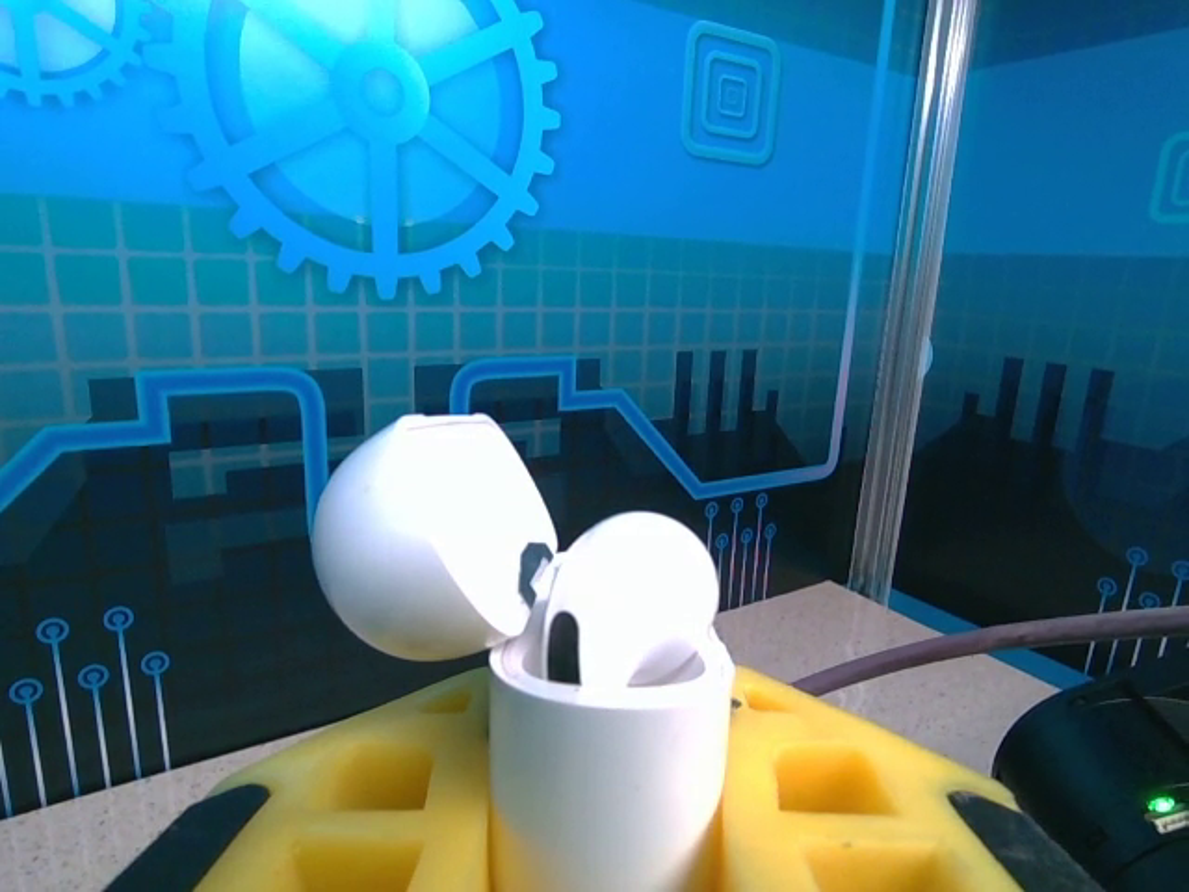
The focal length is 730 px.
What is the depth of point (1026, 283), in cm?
74.5
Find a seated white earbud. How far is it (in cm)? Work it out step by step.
Location: (628, 608)
Edges: (549, 591), (715, 612)
Size in pixels = √((715 − 549)² + (612 − 591)²) = 167 px
Physical size ≈ 1.5 cm
Distance = focal length × physical size / size in pixels = 730 × 1.5 / 167 = 6.6 cm
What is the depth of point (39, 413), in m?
0.450
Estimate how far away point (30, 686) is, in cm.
47.7
